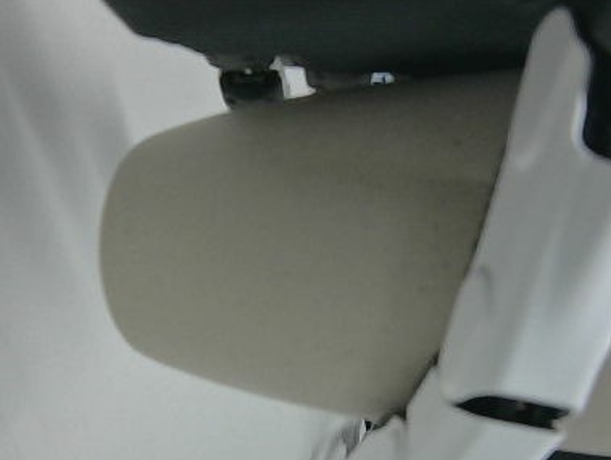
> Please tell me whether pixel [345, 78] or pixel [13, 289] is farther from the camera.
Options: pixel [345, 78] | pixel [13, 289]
pixel [13, 289]
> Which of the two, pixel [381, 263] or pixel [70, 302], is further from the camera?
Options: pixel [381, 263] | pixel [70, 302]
pixel [70, 302]
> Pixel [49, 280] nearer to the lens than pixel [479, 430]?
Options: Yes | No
No
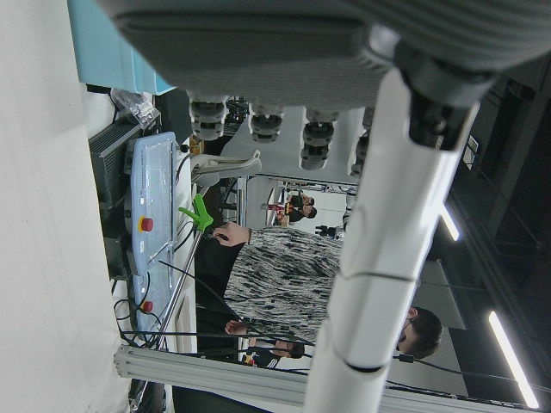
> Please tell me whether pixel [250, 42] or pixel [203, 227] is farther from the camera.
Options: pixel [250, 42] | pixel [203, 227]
pixel [203, 227]
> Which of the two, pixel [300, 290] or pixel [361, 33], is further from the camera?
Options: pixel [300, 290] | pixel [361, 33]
pixel [300, 290]
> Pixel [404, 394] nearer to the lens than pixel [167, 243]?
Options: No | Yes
Yes
